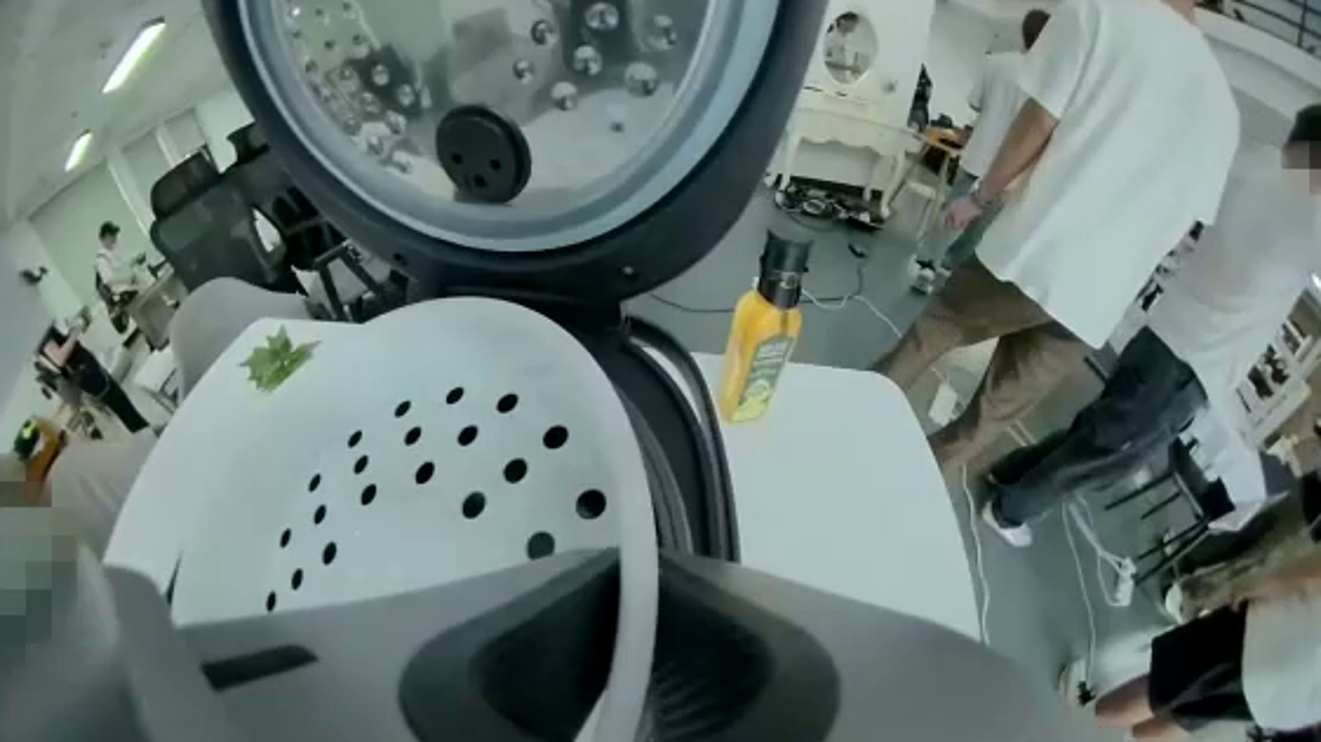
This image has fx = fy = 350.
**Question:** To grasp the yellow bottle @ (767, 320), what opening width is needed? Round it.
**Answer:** Approximately 5 cm.

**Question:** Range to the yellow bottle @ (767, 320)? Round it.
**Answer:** Looks like 27 cm.

